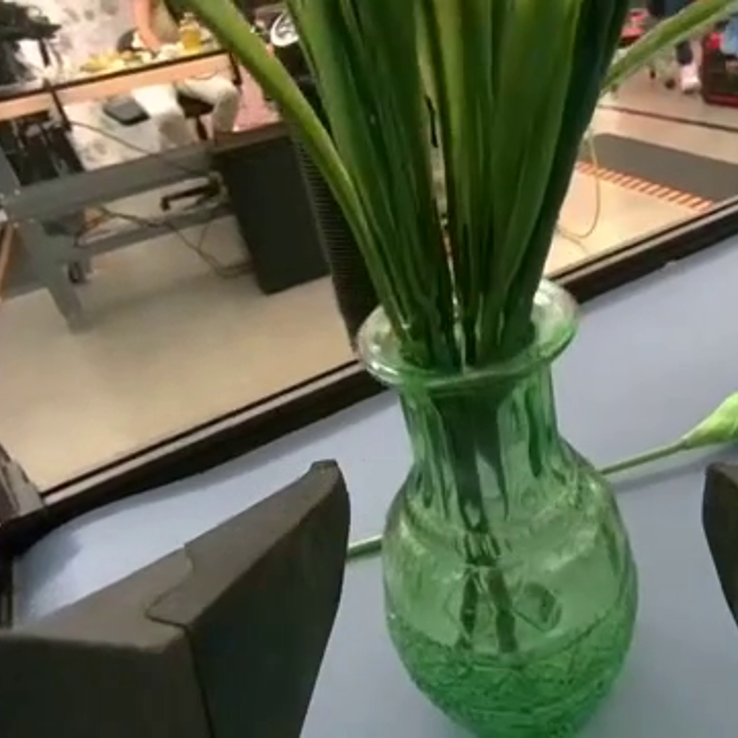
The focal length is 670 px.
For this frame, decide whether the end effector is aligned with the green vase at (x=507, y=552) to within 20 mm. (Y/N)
N
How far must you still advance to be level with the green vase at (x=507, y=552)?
0.038 m
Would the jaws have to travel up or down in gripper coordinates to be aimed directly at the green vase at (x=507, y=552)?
down
